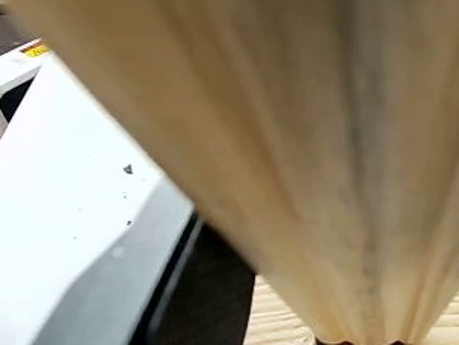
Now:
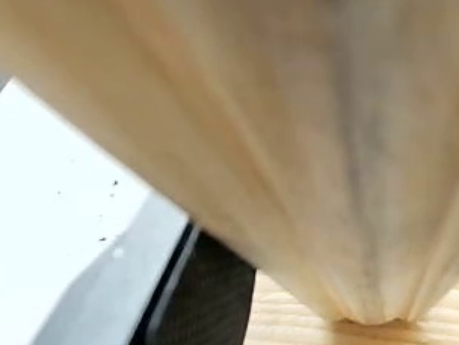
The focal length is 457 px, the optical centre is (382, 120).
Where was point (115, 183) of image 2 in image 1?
[121, 227]
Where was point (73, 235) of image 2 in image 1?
hidden
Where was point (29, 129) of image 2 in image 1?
[20, 191]
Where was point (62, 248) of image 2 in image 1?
hidden
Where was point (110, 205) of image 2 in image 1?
hidden
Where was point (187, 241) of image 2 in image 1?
on the gripper
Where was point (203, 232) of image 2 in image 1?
on the gripper
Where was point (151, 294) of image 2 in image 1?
on the gripper
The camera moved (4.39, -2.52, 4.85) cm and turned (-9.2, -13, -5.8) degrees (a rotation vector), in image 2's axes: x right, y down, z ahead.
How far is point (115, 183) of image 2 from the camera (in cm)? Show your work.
In image 1: (121, 227)
Lens distortion: small
With the camera's turn undone = (121, 227) rotated by (9.2, 13, 5.8) degrees = (243, 126)
Disparity in x = 243 - 115 = 128 px
Pixels from centre = 243 - 382 = -139 px
Depth = (focal length * move right - pixels from centre * move ahead) / disparity = (457 * 4.39 - (-139) * 4.85) / 128 = (2006.23 - (-674.15)) / 128 = 2680.38 / 128 = 20.9 cm
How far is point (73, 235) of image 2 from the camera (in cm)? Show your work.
In image 1: hidden, so can't triangulate
Depth ~ 19.3 cm
